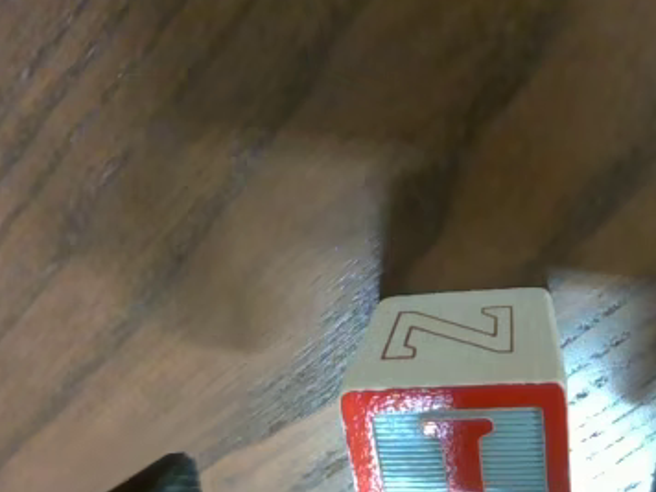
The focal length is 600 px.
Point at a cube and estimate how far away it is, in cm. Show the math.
Pixel: (454, 386)
Endpoints: (346, 433), (567, 422)
Size in pixels = √((567 - 346)² + (433 - 422)²) = 221 px
Actual size ≈ 2.9 cm
Depth = focal length × actual size / size in pixels = 600 × 2.9 / 221 = 7.9 cm
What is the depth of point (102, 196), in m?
0.105
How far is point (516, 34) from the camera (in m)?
0.087
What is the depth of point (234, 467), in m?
0.124
